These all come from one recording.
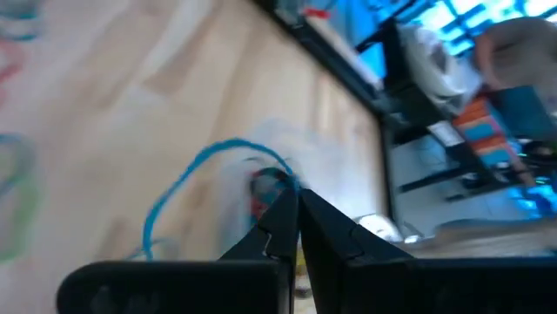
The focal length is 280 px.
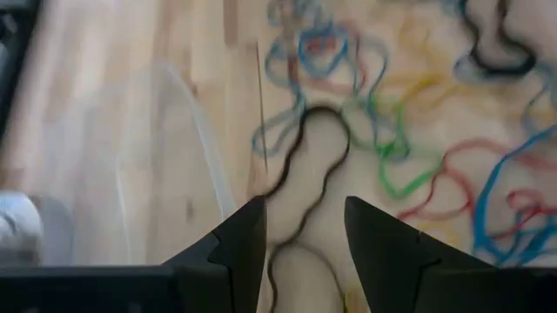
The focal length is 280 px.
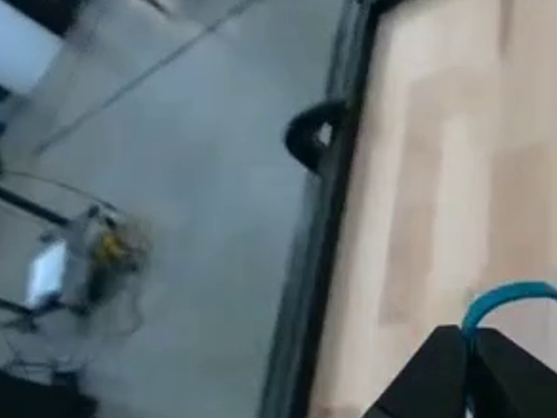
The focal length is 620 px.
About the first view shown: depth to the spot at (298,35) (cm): 51.6
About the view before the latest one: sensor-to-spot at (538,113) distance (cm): 24.8
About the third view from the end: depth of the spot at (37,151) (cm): 19.7
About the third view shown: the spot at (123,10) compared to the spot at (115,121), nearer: spot at (115,121)
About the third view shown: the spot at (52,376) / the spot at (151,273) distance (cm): 64.3
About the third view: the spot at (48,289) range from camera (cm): 321.2
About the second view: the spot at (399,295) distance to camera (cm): 6.7
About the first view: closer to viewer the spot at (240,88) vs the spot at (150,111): spot at (150,111)
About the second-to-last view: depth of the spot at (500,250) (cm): 22.0
